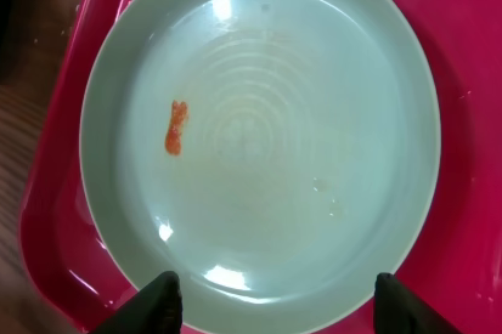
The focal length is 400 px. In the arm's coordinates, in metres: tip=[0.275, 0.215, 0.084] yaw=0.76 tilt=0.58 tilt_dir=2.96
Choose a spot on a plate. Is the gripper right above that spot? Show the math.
Plate: pixel (260, 117)
Where the gripper would land: (349, 230)
Error right in the picture: about -0.045 m
Error up in the picture: about 0.053 m
Picture right, in the arm's axes = (cos(yaw), sin(yaw)) = (cos(0.76), sin(0.76)) = (0.725, 0.689)
Picture up, in the arm's axes = (-sin(yaw), cos(yaw)) = (-0.689, 0.725)
Move = error right * picture right + error up * picture up = -0.045 * (0.725, 0.689) + 0.053 * (-0.689, 0.725) = (-0.069, 0.007) m
Goal = tip + move = (0.275, 0.215) + (-0.069, 0.007) = (0.206, 0.222) m
Length of the move = sqrt((-0.069)^2 + 0.007^2) = 0.069 m
Lined up (within 0.02 m)? 0.069 >= 0.02, so no
